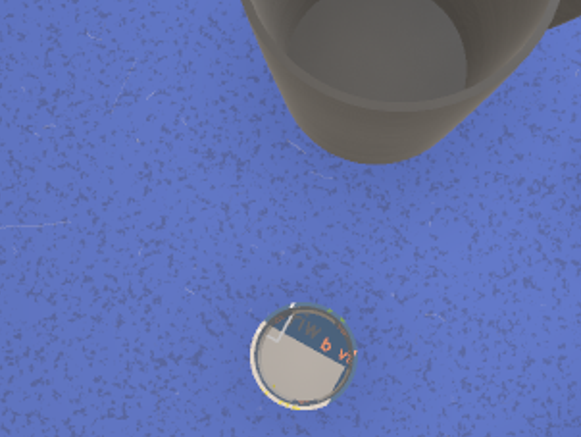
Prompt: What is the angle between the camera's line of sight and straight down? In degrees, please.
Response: Roughly 11 deg

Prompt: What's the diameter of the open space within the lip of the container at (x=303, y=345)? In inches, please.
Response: Roughly 1.2 in

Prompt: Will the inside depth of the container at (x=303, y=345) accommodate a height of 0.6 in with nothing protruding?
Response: Yes

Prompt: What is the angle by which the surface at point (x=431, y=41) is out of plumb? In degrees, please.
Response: Roughly 90 deg

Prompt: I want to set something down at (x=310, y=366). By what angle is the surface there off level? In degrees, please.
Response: Roughly 0 deg

